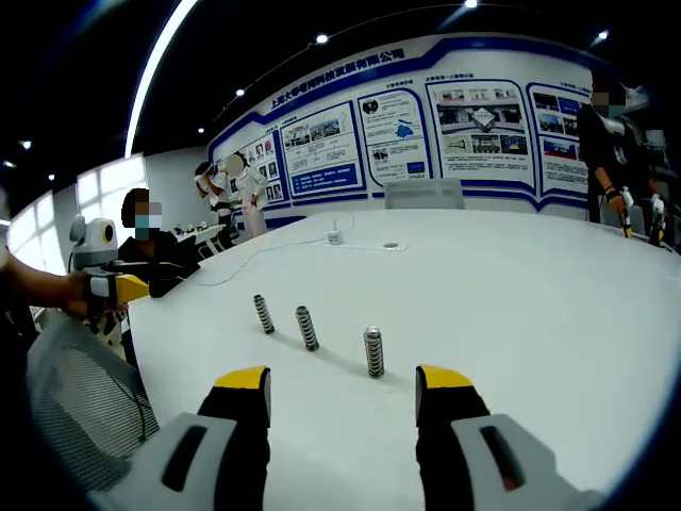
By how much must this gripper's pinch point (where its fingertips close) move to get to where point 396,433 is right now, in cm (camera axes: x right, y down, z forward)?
(3.8, 7.5, 1.4)

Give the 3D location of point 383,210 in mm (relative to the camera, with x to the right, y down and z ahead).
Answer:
(205, -281, 1143)

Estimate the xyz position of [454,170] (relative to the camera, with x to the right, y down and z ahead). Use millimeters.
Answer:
(1040, -876, 1801)

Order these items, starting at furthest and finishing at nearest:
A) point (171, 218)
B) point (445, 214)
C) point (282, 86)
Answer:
point (171, 218) > point (282, 86) > point (445, 214)

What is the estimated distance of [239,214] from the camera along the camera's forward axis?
12.795ft

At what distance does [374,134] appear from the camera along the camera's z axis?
2.064 m

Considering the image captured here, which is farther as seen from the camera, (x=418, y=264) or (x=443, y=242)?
(x=443, y=242)

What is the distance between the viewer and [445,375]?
0.278 feet

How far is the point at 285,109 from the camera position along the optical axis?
245.6 centimetres

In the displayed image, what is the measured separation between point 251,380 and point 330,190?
2739mm

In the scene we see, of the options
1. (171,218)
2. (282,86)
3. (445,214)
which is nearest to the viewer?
(445,214)

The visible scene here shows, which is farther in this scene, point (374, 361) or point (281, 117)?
point (281, 117)

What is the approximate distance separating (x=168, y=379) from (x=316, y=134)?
280.5 cm

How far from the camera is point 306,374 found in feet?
0.723

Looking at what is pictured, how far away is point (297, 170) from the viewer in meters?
2.782

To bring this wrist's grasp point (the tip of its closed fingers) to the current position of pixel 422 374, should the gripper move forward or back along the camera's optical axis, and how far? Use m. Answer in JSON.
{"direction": "back", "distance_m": 0.036}

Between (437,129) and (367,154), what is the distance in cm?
81.1

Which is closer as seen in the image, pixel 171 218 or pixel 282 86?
pixel 282 86

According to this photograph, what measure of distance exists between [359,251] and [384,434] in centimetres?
46.5

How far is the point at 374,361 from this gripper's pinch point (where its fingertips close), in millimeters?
81

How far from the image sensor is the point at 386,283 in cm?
38.9

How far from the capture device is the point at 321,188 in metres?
2.704

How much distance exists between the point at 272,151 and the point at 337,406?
132.85 inches

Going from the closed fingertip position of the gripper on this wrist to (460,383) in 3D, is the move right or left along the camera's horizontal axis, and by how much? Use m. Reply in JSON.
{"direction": "right", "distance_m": 0.045}

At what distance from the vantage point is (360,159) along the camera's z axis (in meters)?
2.275

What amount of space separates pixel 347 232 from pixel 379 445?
27.51 inches

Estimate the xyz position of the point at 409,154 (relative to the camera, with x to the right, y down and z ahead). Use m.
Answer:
(0.641, -1.081, 1.975)
